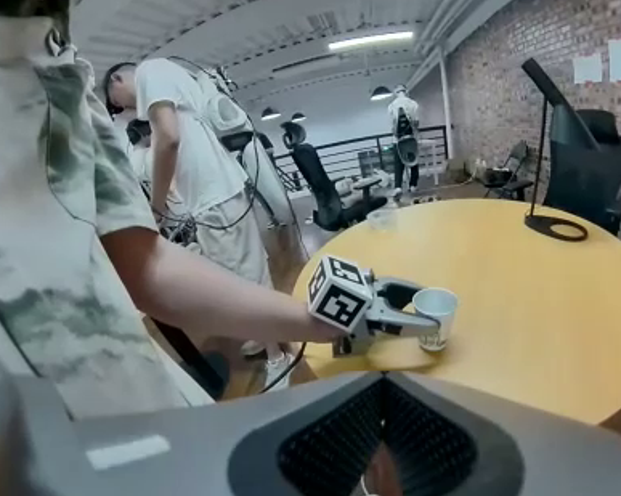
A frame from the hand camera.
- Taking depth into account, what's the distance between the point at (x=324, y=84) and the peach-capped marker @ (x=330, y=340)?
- can't see any peach-capped marker
- Given the point at (x=357, y=321) and the point at (x=299, y=79), return the one closer to the camera.
- the point at (x=357, y=321)
- Give the pixel coordinates of any cup.
- (x=435, y=315)
